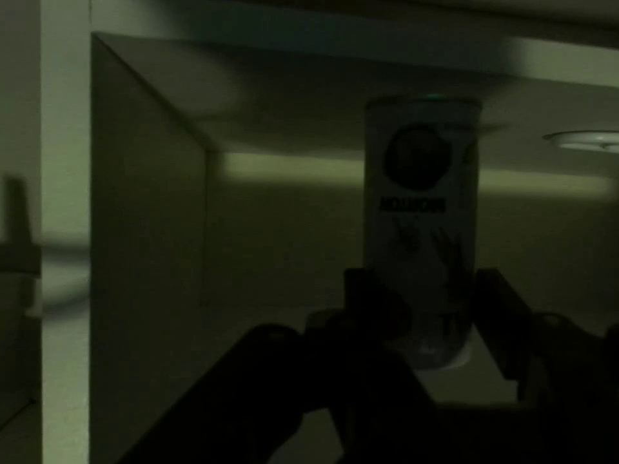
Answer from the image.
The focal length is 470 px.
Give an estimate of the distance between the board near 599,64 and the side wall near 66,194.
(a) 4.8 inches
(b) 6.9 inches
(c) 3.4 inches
(b)
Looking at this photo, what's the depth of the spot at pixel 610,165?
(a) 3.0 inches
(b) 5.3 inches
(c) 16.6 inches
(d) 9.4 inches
(c)
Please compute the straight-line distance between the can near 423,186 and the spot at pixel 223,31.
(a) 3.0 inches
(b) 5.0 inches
(a)
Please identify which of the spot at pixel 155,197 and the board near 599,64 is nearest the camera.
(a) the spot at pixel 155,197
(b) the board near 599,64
(b)
